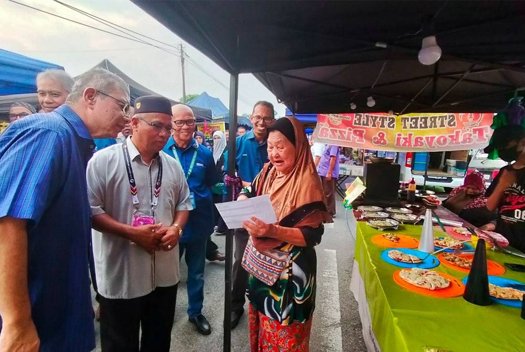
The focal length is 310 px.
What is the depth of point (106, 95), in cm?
112.9
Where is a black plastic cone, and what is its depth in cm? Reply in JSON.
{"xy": [478, 278], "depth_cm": 119.9}
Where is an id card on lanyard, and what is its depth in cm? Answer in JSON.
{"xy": [140, 213], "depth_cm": 137.6}
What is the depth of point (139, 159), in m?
1.401
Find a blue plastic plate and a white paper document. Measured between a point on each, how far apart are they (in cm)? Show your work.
Blue plastic plate: at (416, 252), depth: about 164.6 cm
White paper document: at (247, 211), depth: about 131.5 cm
Gap across the image: about 92.9 cm
Depth gap = 164.6 - 131.5 = 33.1 cm
Total distance = sqrt(gap across the image^2 + depth gap^2) = sqrt(92.9^2 + 33.1^2) = 98.6 cm
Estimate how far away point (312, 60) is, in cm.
147.3
